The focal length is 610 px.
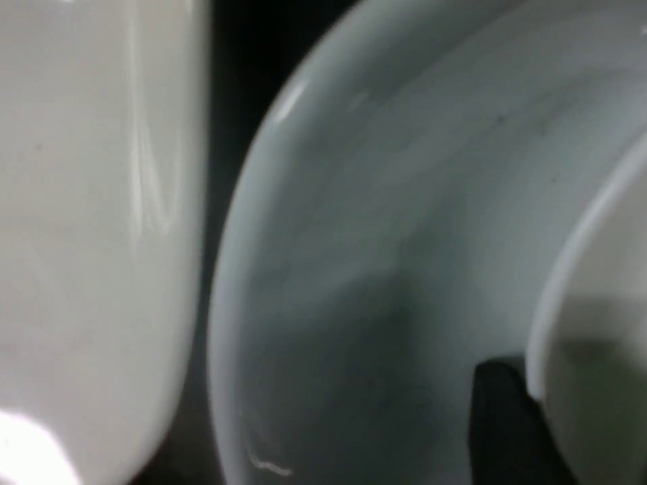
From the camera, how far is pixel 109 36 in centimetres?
8.5

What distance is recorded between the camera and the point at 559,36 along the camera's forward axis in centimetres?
8.5

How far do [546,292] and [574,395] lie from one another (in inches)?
0.78

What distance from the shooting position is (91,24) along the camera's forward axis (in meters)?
0.084

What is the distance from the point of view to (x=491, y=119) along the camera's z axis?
92mm

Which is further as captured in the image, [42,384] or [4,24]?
[42,384]

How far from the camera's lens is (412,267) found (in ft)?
0.332

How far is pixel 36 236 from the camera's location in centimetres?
10.0

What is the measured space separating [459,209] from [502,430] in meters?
0.035

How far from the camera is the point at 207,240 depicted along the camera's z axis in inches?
3.85

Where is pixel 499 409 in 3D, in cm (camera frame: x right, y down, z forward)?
(2.7, 2.6, 9.2)

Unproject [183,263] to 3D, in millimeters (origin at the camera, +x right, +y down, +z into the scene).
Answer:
(-22, 3, 100)

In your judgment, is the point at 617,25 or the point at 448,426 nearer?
the point at 617,25

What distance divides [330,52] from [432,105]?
0.056 ft

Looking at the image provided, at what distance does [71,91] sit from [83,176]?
13mm

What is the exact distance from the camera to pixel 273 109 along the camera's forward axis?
0.296ft

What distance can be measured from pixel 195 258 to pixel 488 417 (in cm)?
5.2

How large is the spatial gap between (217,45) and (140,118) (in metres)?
0.016

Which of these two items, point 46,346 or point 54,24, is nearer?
point 54,24

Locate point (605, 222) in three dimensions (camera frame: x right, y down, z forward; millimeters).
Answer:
(47, -3, 98)

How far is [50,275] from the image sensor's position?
0.340 ft
